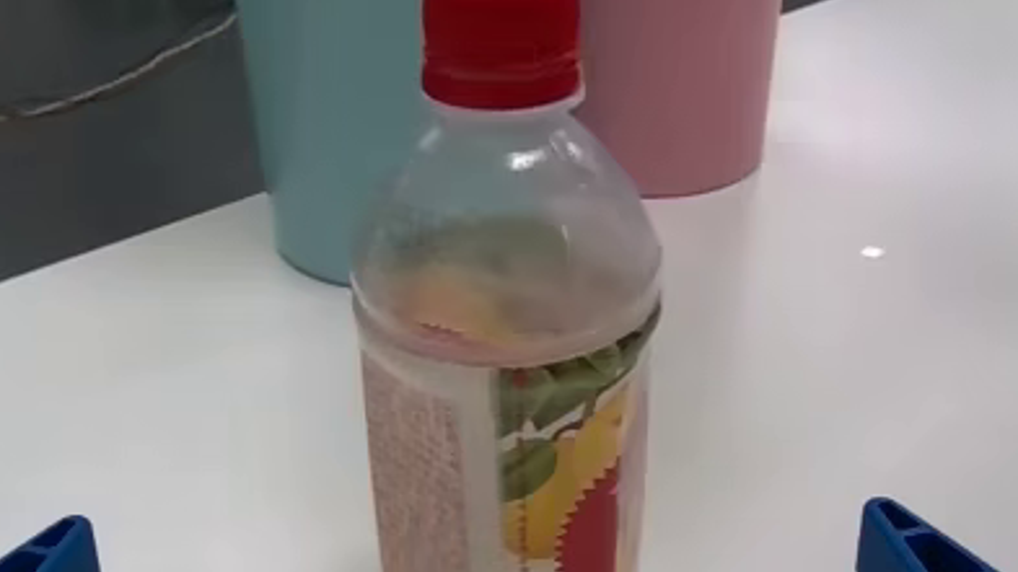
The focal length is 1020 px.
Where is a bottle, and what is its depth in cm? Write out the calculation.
Location: (506, 454)
Edges: (363, 386), (646, 386)
Size in the image = 646 - 363 = 283 px
Real size: about 6.2 cm
Distance from the camera = focal length * real size / size in the image = 1020 * 6.2 / 283 = 22.3 cm
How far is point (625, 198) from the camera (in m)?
0.21
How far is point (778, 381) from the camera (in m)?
0.42
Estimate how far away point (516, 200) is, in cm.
19.5
